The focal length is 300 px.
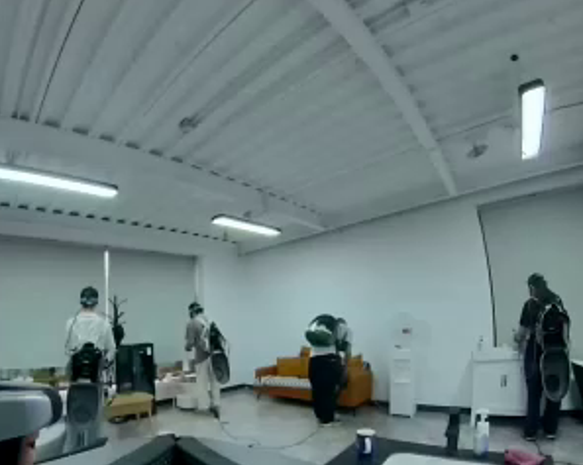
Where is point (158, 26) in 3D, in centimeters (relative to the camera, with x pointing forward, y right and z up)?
(144.0, -63.6, 119.5)

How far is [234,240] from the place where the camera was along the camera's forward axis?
232.04 inches

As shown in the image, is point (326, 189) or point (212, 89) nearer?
point (212, 89)

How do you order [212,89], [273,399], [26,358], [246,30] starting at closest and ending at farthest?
[246,30] → [212,89] → [26,358] → [273,399]

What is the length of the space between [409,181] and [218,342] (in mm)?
3244

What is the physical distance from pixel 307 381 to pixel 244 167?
3240mm

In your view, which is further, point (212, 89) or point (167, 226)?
point (167, 226)

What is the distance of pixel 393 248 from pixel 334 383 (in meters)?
2.121

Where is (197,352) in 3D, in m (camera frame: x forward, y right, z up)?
(3.648, -1.204, -1.616)

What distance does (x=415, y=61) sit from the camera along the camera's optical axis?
2.074 metres

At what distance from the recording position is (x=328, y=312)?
4.863 metres

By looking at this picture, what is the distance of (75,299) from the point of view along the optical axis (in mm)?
3331

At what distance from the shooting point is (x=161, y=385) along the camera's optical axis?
3790 mm

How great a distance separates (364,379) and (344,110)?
336.1 cm

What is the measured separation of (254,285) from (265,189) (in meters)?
2.598

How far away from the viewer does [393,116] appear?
2.687 m

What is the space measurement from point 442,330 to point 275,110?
11.154ft

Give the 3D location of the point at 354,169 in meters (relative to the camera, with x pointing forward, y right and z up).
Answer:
(3.561, 0.716, 0.705)

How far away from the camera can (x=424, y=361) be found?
393.2cm

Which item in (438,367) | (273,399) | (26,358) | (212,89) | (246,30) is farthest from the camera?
(273,399)

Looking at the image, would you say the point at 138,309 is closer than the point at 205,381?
No

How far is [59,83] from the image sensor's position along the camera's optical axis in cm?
150.5

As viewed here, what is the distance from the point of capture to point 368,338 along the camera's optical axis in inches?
174.53
